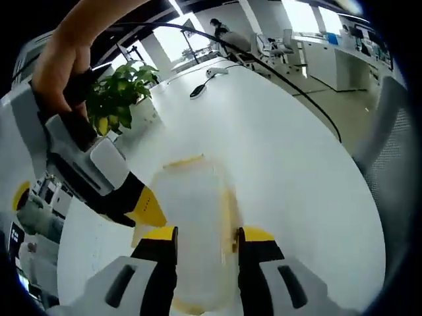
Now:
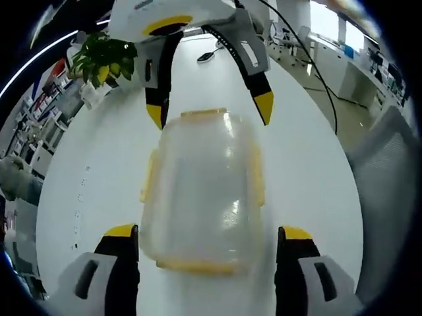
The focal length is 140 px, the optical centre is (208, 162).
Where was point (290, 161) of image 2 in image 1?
[287, 186]
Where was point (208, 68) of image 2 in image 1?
[200, 102]
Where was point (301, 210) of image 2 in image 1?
[303, 237]
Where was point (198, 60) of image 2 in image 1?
[190, 96]
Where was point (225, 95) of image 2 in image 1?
[216, 129]
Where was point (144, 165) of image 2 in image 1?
hidden
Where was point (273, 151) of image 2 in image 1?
[267, 179]
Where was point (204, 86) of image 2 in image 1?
[196, 123]
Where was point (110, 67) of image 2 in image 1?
[108, 118]
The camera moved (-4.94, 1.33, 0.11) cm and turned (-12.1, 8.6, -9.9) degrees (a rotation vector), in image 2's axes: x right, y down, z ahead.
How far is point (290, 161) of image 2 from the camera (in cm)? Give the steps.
Same point in image 1: (287, 186)
Lens distortion: too large to triangulate
Estimated depth ≈ 19.7 cm
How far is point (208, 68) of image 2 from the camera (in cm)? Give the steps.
Same point in image 1: (200, 102)
Lens distortion: too large to triangulate
Estimated depth ≈ 41.4 cm
